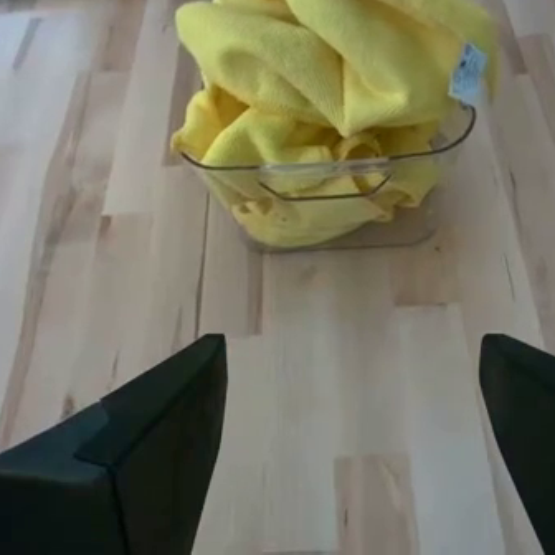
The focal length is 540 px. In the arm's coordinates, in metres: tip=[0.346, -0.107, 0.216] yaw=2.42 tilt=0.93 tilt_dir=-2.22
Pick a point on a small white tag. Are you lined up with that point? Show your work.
Small white tag: pixel (464, 83)
Going straight down, the gripper lands at: (365, 514)
Error right in the picture ~ 0.066 m
Error up in the picture ~ 0.194 m
Picture right, in the arm's axes = (cos(yaw), sin(yaw)) = (cos(2.42), sin(2.42)) = (-0.751, 0.661)
Picture up, in the arm's axes = (-sin(yaw), cos(yaw)) = (-0.661, -0.751)
Move = error right * picture right + error up * picture up = 0.066 * (-0.751, 0.661) + 0.194 * (-0.661, -0.751) = (-0.178, -0.102) m
Target = tip + move = (0.346, -0.107) + (-0.178, -0.102) = (0.168, -0.209) m
Length of the move = sqrt((-0.178)**2 + (-0.102)**2) = 0.205 m
Lined up (within 0.02 m)? 0.205 >= 0.02, so no
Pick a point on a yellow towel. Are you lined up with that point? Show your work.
Yellow towel: pixel (326, 40)
Going straight down, the gripper lands at: (365, 514)
Error right in the picture ~ -0.007 m
Error up in the picture ~ 0.215 m
Picture right, in the arm's axes = (cos(yaw), sin(yaw)) = (cos(2.42), sin(2.42)) = (-0.751, 0.661)
Picture up, in the arm's axes = (-sin(yaw), cos(yaw)) = (-0.661, -0.751)
Move = error right * picture right + error up * picture up = -0.007 * (-0.751, 0.661) + 0.215 * (-0.661, -0.751) = (-0.137, -0.166) m
Target = tip + move = (0.346, -0.107) + (-0.137, -0.166) = (0.209, -0.273) m
Length of the move = sqrt((-0.137)**2 + (-0.166)**2) = 0.215 m
Lined up (within 0.02 m)? 0.215 >= 0.02, so no
